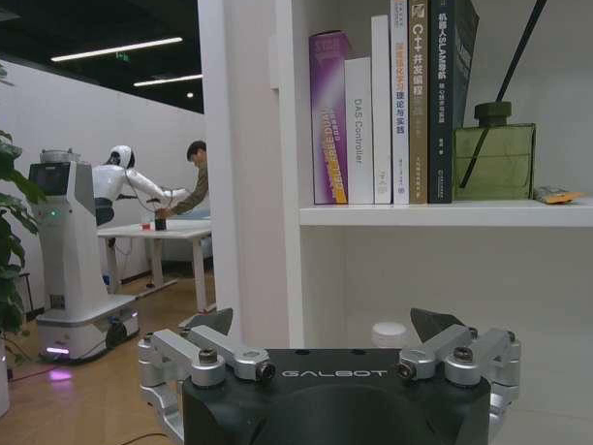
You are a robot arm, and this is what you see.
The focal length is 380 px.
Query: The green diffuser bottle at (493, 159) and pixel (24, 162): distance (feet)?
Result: 13.1 ft
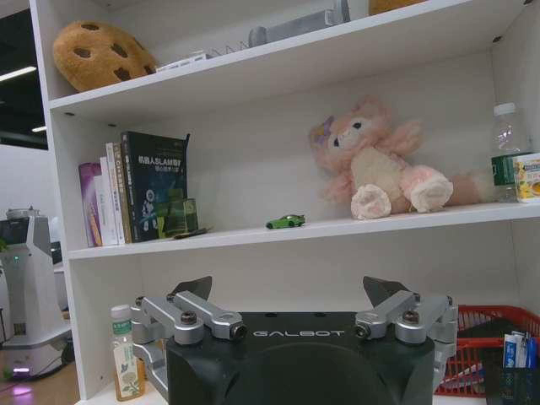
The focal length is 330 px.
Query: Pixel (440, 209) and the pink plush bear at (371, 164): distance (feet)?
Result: 0.5 ft
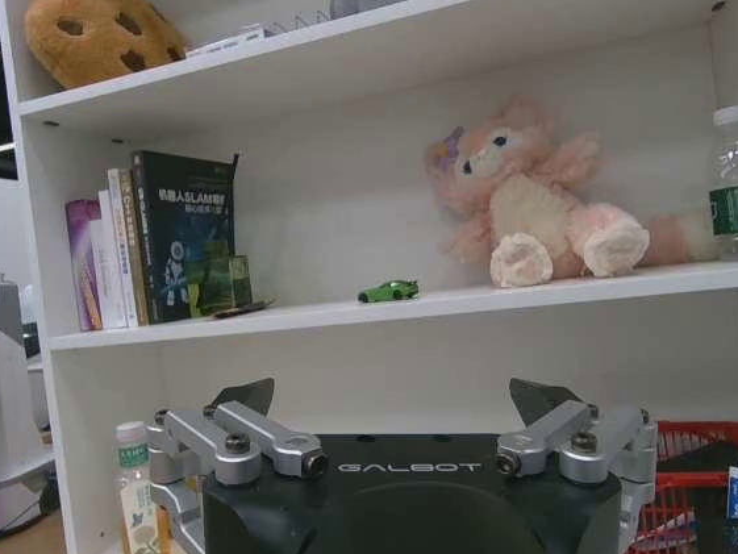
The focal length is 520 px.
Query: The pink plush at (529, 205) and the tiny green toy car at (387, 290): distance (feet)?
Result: 0.7 ft
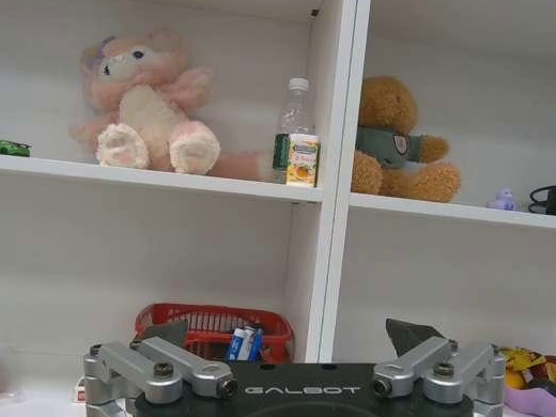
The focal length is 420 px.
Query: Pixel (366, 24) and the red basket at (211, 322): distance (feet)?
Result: 1.9 ft
